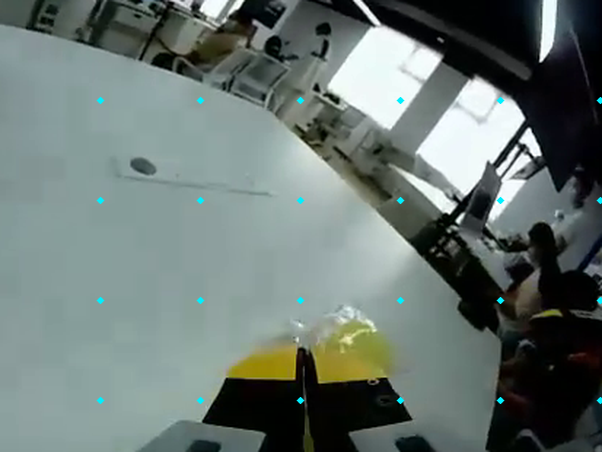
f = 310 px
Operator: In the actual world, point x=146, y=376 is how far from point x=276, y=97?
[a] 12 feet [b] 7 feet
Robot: [a] 12 feet
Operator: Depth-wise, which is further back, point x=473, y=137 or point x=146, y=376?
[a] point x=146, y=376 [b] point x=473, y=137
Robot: [b] point x=473, y=137
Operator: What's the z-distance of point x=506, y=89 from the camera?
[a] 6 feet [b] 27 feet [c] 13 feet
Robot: [c] 13 feet
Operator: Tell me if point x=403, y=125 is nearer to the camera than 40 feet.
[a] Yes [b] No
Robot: [a] Yes
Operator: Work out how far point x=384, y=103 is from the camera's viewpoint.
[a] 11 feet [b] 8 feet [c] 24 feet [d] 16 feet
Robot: [d] 16 feet
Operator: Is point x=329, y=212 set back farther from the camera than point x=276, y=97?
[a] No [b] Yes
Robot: [a] No
